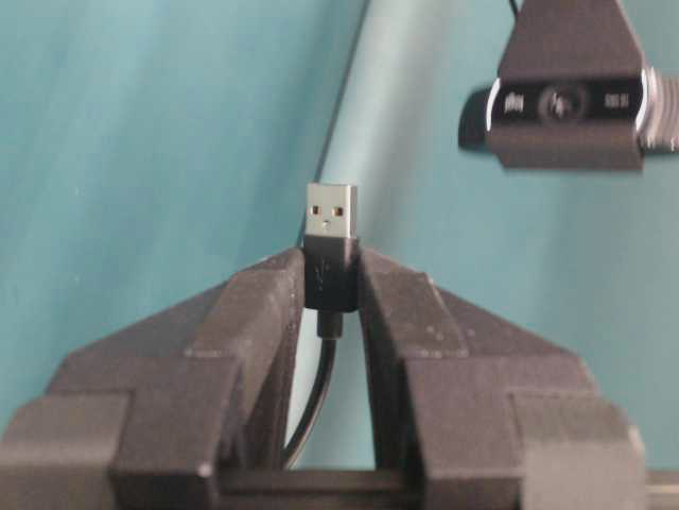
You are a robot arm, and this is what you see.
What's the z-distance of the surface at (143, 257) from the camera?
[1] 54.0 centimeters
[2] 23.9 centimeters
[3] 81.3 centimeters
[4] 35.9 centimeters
[4]
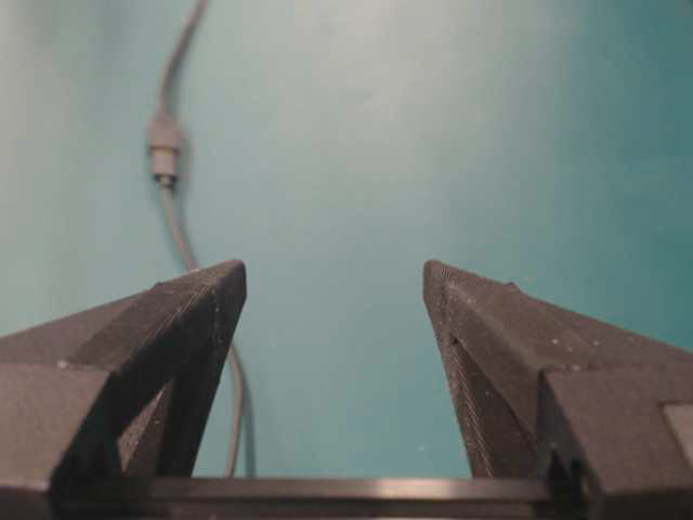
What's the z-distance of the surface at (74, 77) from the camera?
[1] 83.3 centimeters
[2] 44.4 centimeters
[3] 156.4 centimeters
[2]
